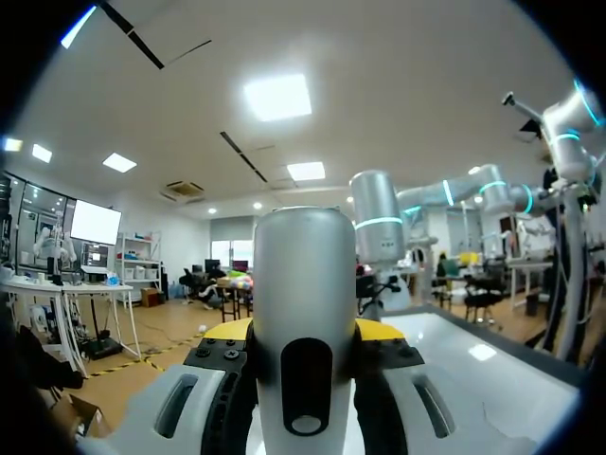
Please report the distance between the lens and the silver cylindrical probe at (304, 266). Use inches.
3.1 in

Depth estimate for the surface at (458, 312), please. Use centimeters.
232.0 cm

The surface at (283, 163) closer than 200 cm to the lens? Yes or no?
no

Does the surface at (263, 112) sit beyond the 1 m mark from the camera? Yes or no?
yes

